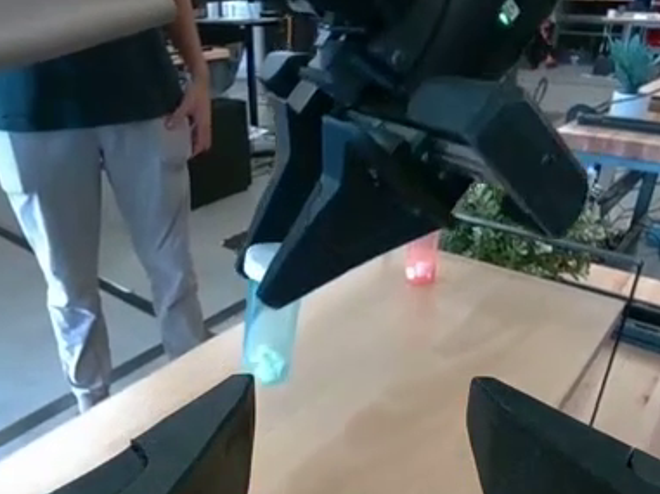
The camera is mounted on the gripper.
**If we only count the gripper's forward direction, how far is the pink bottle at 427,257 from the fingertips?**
0.305 meters

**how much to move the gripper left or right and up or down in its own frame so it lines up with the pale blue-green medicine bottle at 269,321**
Left: 0.032 meters / down: 0.030 meters

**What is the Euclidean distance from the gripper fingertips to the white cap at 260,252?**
0.133 meters

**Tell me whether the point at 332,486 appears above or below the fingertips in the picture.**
Below

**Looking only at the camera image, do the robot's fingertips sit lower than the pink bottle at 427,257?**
Yes

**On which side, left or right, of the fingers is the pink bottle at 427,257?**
Right

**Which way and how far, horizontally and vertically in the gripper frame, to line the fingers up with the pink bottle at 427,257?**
Right: 0.067 meters / down: 0.052 meters

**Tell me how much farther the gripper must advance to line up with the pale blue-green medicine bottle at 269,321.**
0.119 meters

